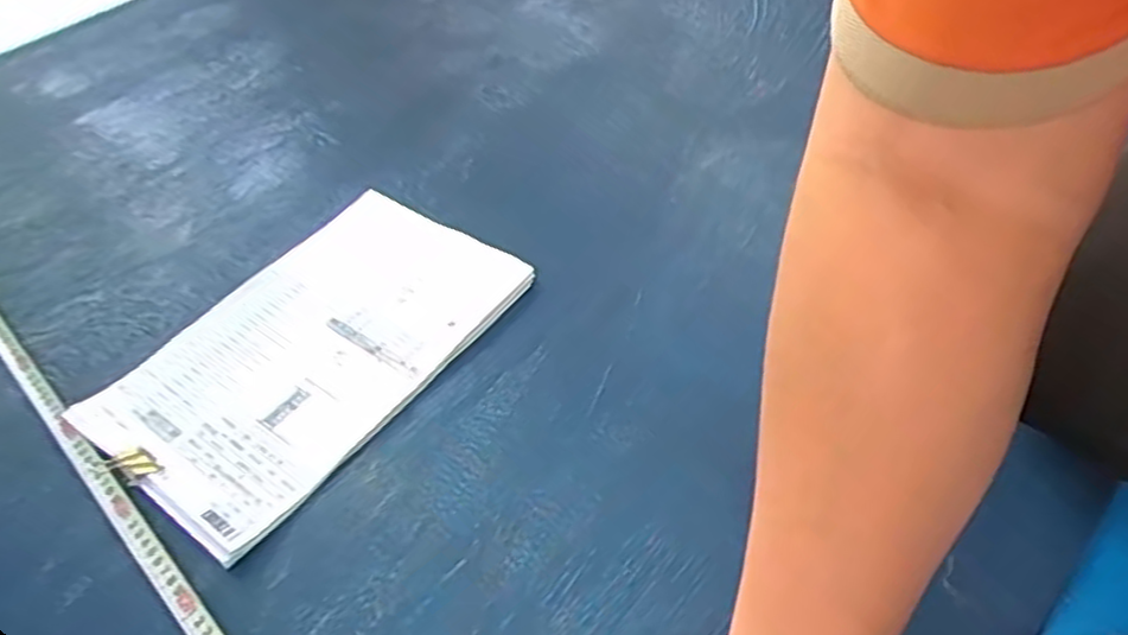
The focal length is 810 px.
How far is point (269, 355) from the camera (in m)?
0.635
